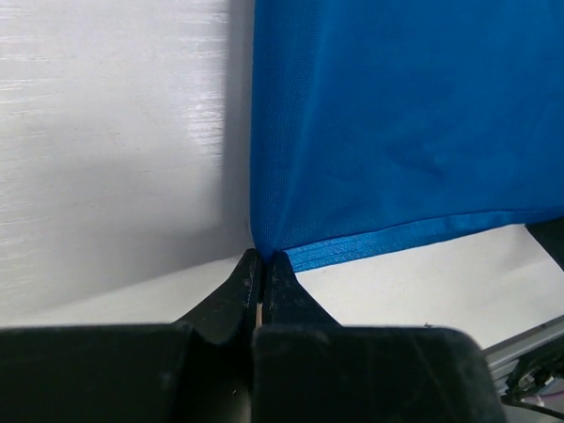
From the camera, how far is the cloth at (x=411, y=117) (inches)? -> 6.1 in
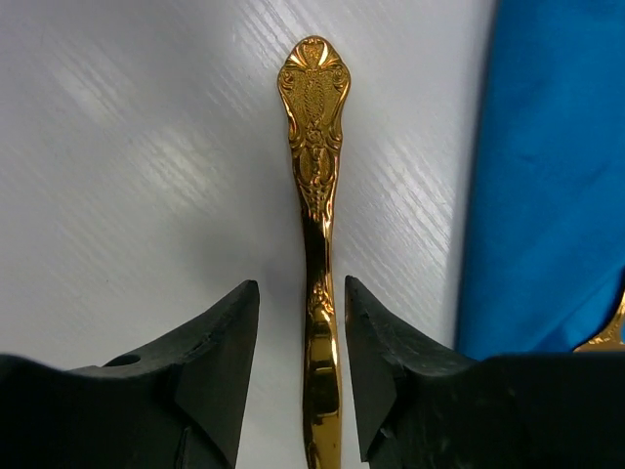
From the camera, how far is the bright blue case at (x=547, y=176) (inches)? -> 5.4 in
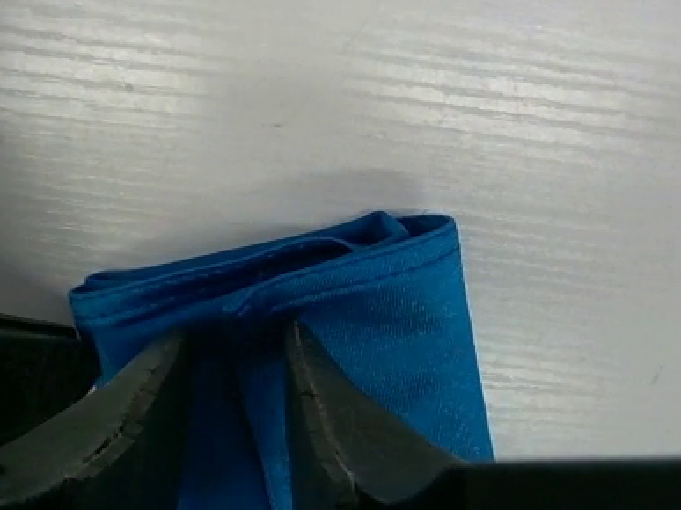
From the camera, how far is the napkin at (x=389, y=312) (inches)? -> 6.3 in
